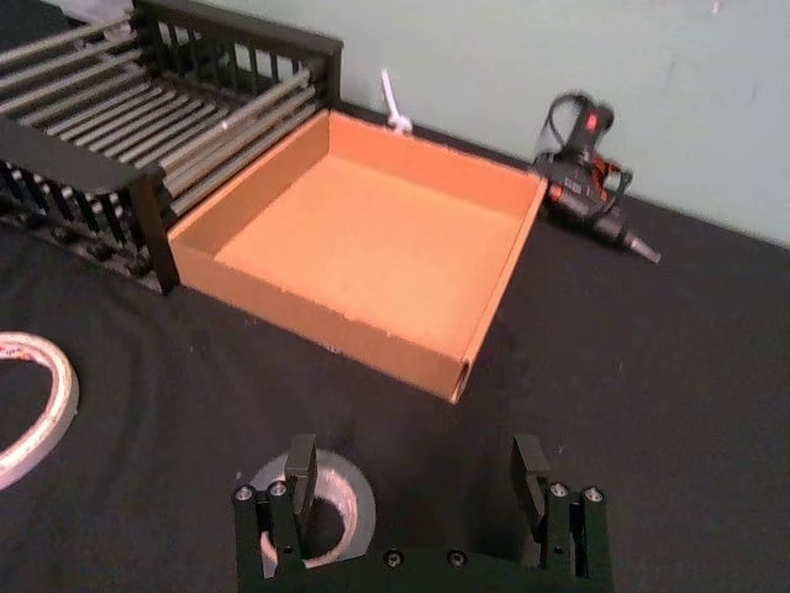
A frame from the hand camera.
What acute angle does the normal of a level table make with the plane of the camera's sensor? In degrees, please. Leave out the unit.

46

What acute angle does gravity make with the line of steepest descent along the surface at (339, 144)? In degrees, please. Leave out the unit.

6

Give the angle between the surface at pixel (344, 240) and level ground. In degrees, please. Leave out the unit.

0

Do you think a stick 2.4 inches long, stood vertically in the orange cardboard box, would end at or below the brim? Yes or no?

No

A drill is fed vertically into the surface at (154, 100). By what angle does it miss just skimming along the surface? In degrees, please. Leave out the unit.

89

